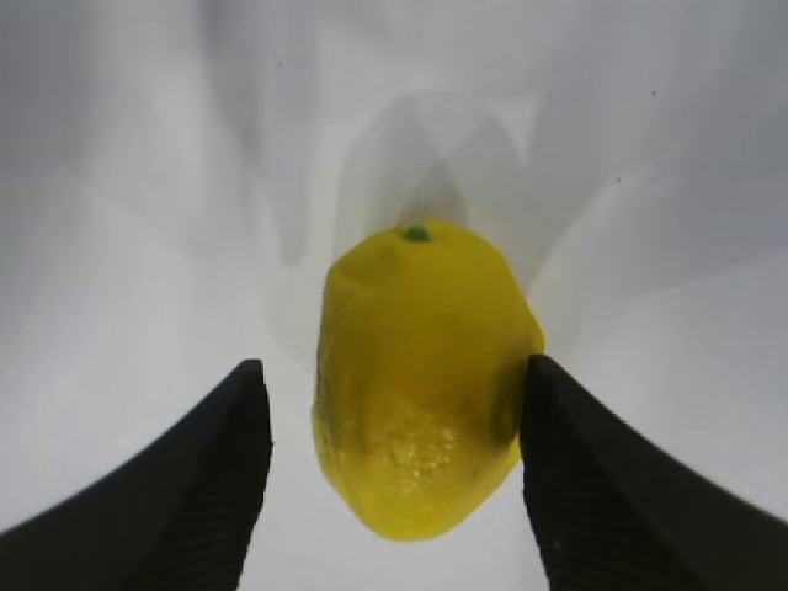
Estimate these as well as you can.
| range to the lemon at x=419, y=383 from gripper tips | 1.0 centimetres |
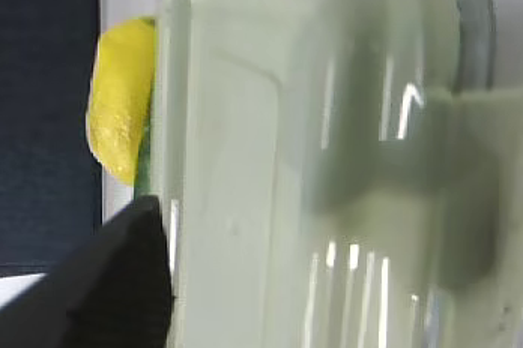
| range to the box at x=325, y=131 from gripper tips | 1.9 centimetres |
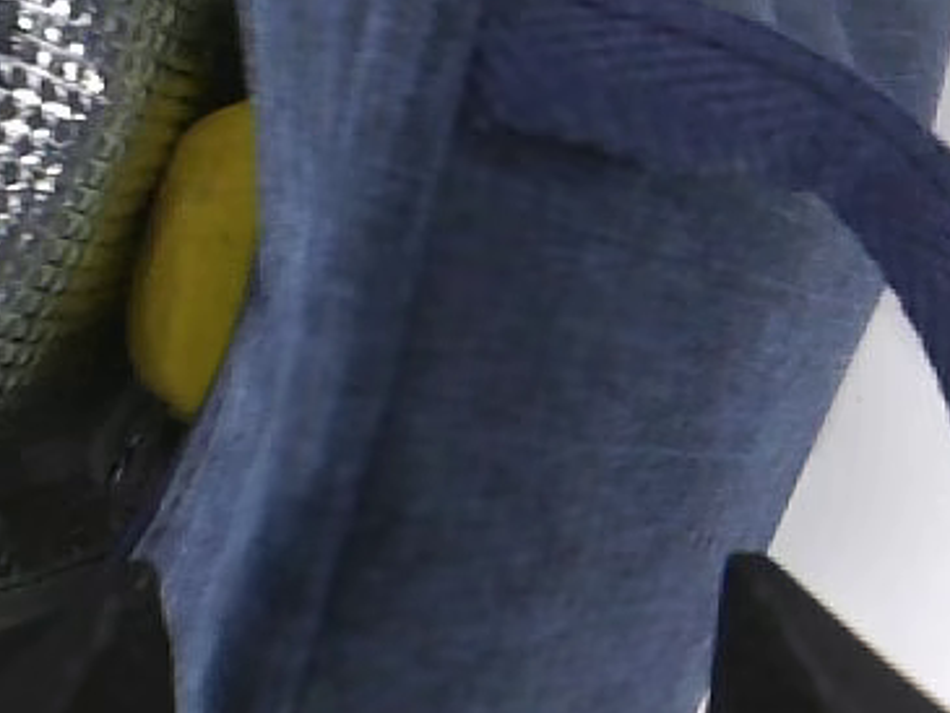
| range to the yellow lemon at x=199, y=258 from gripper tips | 12.8 centimetres |
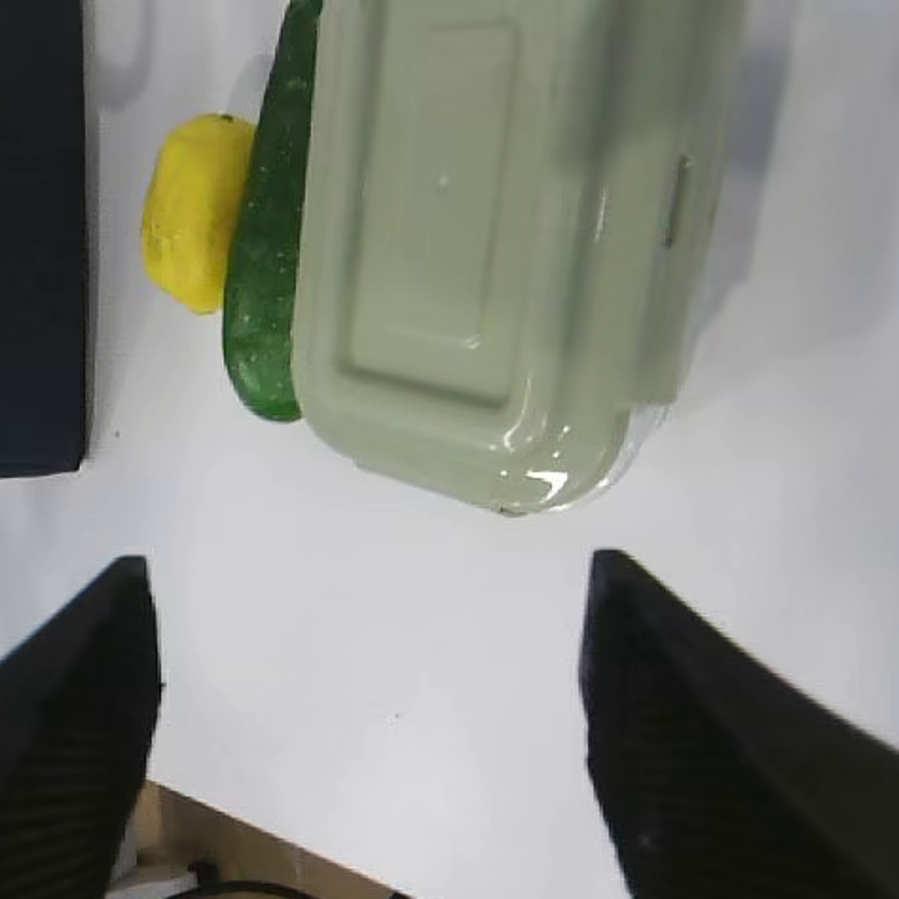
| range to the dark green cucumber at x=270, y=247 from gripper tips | 18.7 centimetres |
